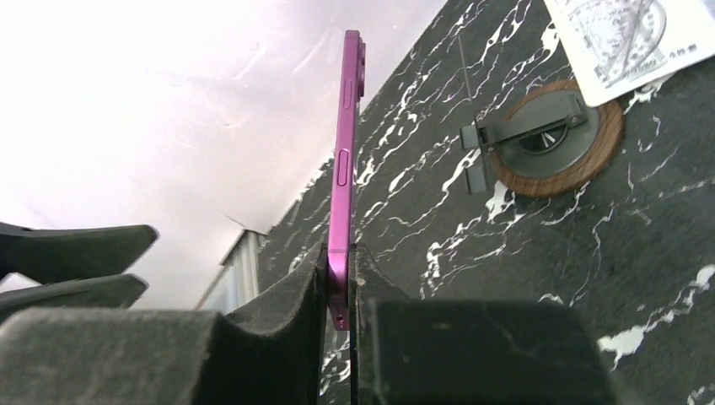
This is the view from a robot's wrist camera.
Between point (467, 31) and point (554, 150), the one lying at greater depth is point (467, 31).
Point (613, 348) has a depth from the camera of 7.9in.
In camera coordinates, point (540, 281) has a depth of 9.6in.
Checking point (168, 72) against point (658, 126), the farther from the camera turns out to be point (168, 72).
